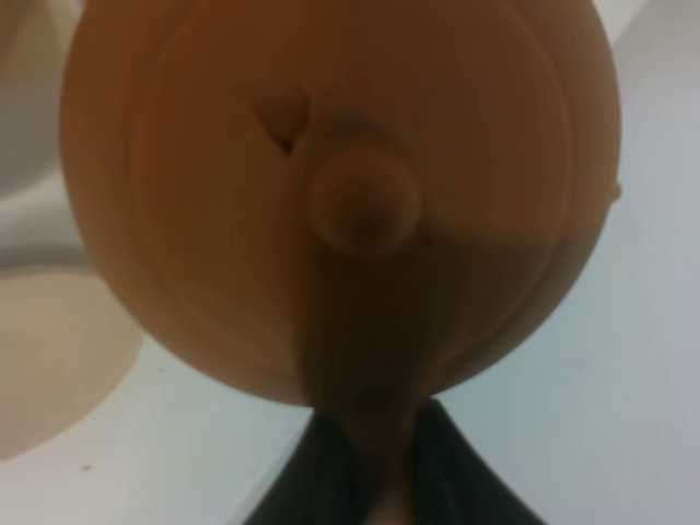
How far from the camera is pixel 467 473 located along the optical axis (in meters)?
0.09

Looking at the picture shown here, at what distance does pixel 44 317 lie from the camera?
0.23m

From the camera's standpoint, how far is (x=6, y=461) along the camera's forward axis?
288 mm

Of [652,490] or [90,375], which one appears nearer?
[90,375]

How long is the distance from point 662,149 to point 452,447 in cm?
36.1

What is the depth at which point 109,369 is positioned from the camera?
0.950ft

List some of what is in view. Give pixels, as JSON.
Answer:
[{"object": "round reddish-brown clay teapot", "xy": [340, 197]}]

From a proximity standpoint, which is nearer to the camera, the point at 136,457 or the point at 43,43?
the point at 43,43

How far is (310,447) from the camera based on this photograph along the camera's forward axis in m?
0.10

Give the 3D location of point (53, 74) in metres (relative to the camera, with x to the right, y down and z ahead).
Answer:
(-0.075, -0.047, 0.169)

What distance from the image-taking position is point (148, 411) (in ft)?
1.13

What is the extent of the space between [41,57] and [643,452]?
423 mm

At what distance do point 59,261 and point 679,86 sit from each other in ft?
1.14

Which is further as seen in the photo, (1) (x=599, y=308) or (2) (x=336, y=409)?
(1) (x=599, y=308)

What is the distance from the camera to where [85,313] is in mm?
249

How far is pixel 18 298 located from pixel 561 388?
0.35m

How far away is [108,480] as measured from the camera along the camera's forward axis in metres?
0.37

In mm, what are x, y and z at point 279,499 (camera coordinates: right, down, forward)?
(-9, 30, 85)
